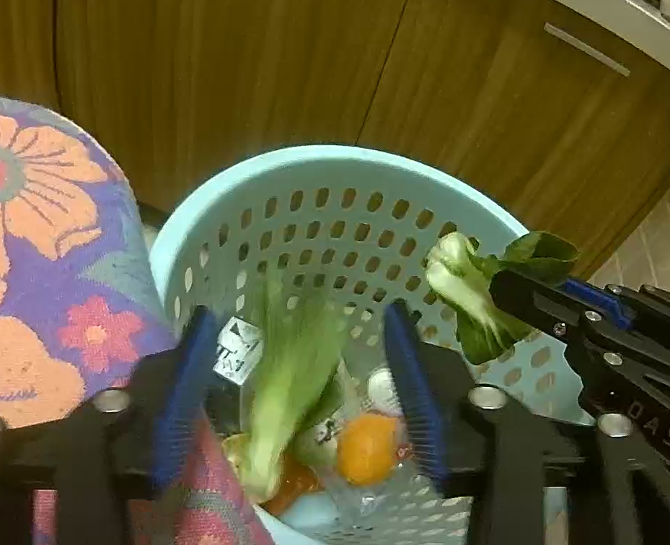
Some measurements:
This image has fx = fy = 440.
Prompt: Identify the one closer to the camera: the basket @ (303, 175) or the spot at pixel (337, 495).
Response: basket @ (303, 175)

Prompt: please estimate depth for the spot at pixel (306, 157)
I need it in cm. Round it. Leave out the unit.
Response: 28

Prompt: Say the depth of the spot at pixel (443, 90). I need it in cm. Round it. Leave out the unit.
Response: 57

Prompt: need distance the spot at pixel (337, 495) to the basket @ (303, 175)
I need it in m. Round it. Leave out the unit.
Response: 0.26

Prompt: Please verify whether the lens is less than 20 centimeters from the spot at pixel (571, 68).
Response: Nope.

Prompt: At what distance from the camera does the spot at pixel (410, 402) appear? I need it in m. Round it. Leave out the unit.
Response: 0.10

